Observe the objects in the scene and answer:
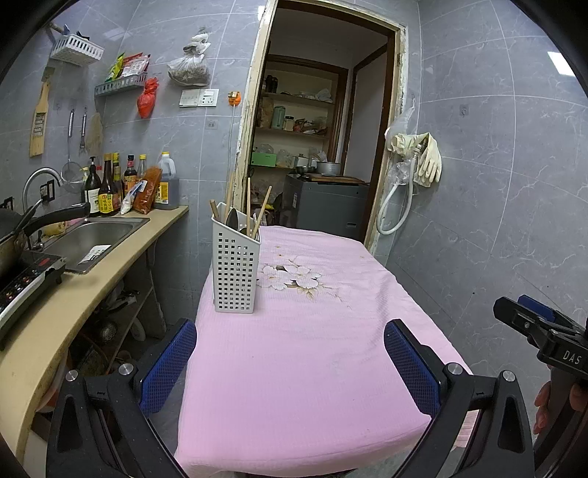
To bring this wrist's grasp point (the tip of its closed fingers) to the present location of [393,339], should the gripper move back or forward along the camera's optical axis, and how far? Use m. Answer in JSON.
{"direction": "back", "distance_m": 0.034}

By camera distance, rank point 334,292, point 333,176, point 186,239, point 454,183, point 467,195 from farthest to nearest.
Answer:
1. point 333,176
2. point 186,239
3. point 454,183
4. point 467,195
5. point 334,292

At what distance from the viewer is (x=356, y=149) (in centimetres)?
173.0

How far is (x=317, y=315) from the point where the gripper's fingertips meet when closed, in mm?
296

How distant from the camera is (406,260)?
1037mm

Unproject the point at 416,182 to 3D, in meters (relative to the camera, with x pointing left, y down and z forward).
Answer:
(-0.601, -0.352, 0.920)

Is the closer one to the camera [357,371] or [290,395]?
[290,395]

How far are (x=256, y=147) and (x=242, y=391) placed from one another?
7.261 feet

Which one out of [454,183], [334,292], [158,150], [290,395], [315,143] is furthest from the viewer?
[315,143]

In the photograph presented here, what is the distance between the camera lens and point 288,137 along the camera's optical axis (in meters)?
2.096

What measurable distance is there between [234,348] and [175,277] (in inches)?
36.85

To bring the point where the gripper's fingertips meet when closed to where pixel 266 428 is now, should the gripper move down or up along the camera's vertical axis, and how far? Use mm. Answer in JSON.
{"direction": "down", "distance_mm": 160}

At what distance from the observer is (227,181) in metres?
0.937

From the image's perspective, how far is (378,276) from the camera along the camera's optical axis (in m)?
0.592

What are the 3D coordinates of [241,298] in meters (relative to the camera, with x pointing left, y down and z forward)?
(0.083, 0.071, 0.377)

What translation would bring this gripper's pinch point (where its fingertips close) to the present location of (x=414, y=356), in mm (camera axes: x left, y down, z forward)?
(-51, 6, -55)

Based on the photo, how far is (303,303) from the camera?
1.446ft

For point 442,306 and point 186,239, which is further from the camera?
point 186,239

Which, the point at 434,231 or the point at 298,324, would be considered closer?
the point at 298,324

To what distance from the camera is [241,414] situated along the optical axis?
0.214 metres

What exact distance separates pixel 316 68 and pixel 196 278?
2.210m

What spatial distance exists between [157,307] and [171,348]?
118.0 cm

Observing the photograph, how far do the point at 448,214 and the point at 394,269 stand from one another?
0.465 meters

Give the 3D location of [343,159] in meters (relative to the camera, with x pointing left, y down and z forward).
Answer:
(-0.500, -0.929, 1.985)

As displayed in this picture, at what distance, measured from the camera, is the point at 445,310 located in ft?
2.430

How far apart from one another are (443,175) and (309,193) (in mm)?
811

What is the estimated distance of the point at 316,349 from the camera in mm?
333
